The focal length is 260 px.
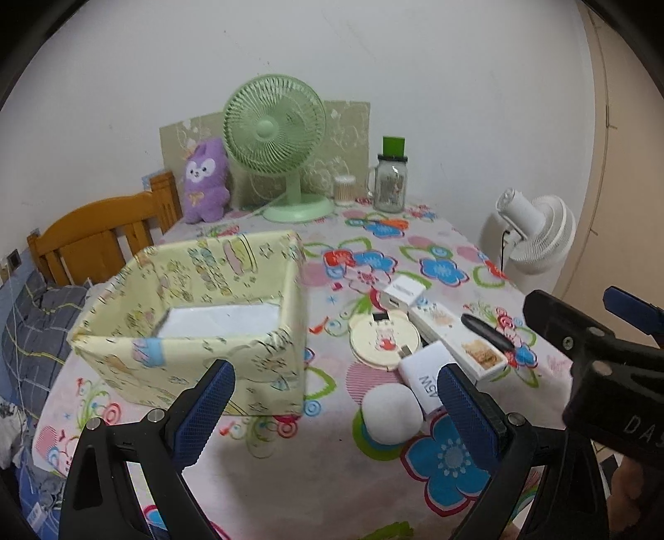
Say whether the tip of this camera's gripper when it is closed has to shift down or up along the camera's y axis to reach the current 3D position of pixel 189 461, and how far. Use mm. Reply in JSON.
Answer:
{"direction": "down", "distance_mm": 21}

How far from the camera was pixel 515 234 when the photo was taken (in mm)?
635

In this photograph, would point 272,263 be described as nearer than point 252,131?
Yes

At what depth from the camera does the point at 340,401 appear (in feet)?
0.684

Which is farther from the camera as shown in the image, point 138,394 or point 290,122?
point 290,122

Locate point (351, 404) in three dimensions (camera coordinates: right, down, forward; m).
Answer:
(0.015, 0.098, 0.205)

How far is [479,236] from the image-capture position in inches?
32.01

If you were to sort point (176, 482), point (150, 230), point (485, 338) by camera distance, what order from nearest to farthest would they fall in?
1. point (176, 482)
2. point (485, 338)
3. point (150, 230)

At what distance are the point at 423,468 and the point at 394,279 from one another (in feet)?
0.843

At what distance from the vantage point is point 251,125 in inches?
15.14

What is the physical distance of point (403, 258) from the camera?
407 millimetres

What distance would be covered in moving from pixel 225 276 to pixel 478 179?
0.804m

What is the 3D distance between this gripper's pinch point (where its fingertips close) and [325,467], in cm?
10.2

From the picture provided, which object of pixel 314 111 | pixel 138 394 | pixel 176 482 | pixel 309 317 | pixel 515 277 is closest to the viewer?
pixel 176 482

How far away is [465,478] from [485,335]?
0.149 m

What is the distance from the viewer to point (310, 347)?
0.259 meters

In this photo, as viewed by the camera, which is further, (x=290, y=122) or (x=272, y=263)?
(x=290, y=122)

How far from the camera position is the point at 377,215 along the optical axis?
1.892ft

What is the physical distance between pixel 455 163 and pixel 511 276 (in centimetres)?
60.8

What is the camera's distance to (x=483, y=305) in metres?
0.309

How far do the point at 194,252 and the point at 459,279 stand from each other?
0.364m

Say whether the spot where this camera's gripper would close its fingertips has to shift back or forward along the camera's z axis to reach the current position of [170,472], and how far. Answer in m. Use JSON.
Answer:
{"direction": "back", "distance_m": 0.088}

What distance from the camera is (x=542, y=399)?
0.181 meters

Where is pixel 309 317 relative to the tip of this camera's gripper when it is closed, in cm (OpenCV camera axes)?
(-2.9, -0.3, 16.5)

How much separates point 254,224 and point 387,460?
1.697 feet

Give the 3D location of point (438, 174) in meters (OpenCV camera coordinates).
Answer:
(0.316, -0.352, 0.675)

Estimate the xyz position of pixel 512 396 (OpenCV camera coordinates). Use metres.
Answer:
(0.177, 0.105, 0.193)
